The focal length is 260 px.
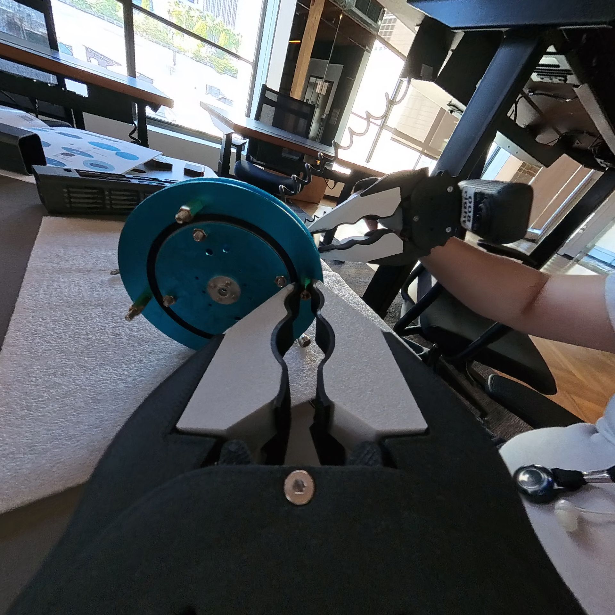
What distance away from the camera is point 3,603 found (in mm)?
86

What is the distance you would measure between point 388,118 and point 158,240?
4.902 m

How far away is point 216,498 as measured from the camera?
1.92 inches

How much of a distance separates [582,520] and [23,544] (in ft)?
1.065

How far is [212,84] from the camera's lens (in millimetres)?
2838

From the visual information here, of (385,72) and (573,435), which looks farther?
(385,72)

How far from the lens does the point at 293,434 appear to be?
0.164 meters

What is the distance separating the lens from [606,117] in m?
0.621

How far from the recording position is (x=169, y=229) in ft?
0.440

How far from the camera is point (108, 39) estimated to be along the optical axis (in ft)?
7.523

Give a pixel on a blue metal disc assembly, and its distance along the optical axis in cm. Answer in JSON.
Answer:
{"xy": [199, 266], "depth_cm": 14.6}

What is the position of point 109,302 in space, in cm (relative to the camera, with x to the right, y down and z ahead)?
(-15.3, -0.4, 20.0)

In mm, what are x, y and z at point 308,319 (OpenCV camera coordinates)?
(1, 8, 168)

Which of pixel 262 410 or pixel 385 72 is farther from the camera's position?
pixel 385 72

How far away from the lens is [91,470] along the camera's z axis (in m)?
0.119

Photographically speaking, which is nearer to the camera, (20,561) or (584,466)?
(20,561)

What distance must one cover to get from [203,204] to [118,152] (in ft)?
1.696

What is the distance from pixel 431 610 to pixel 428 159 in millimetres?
5933

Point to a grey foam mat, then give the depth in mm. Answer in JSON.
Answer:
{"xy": [66, 332], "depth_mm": 169}

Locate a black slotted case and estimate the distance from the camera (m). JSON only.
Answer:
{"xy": [93, 191], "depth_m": 0.289}
